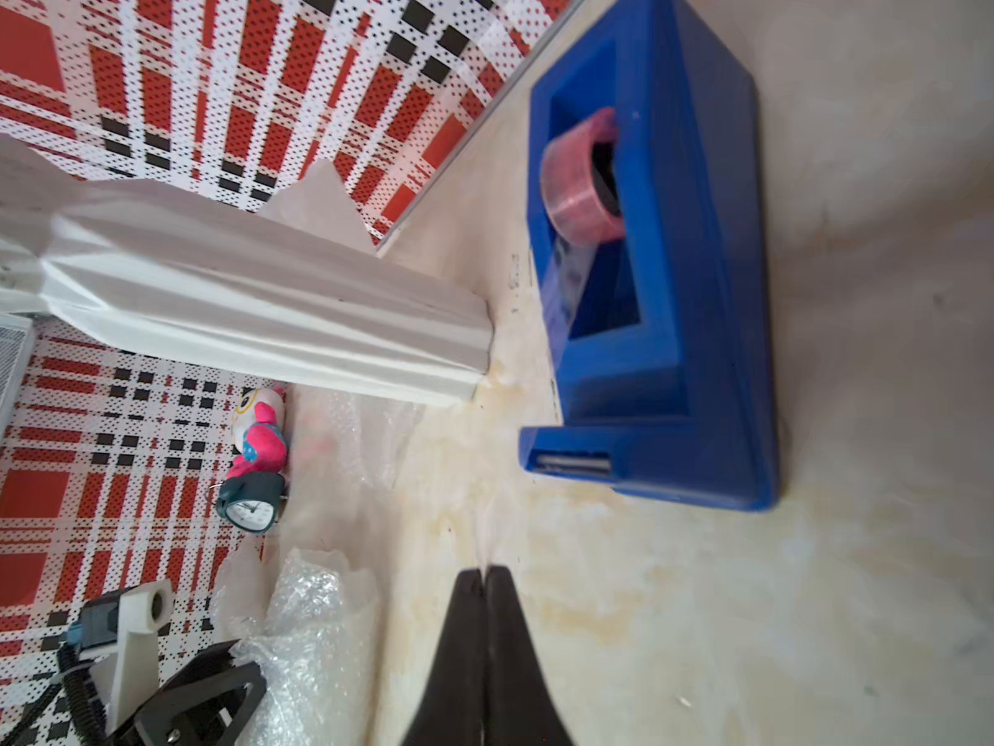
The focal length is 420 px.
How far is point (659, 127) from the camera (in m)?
0.119
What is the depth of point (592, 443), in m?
0.112
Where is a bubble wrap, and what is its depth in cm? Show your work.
Position in the image: (312, 651)
Edge pixels: (235, 645), (374, 654)
Size in pixels = √((374 − 235)² + (654 − 645)²) = 139 px
Actual size ≈ 10.0 cm
Depth = focal length × actual size ÷ size in pixels = 420 × 10.0 ÷ 139 = 30.2 cm
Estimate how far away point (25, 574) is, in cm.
63.9
